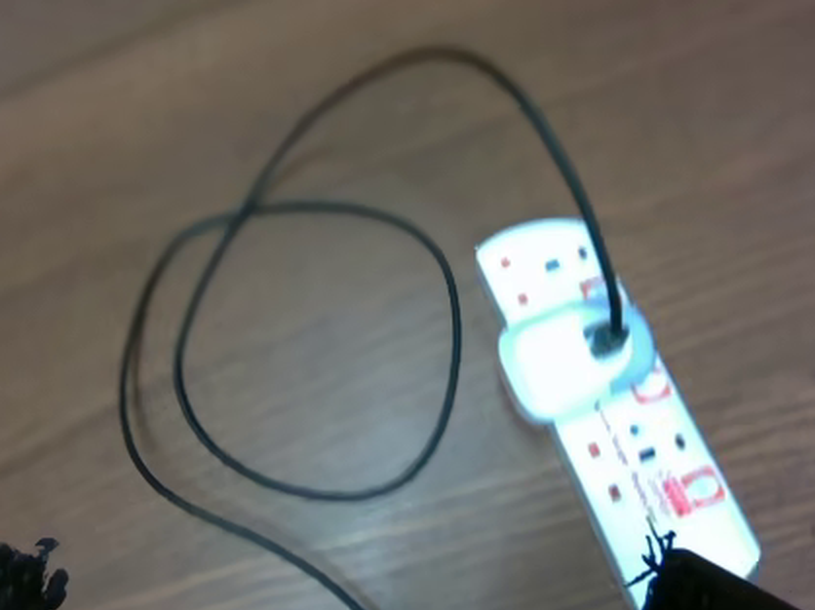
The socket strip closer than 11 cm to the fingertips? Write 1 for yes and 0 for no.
0
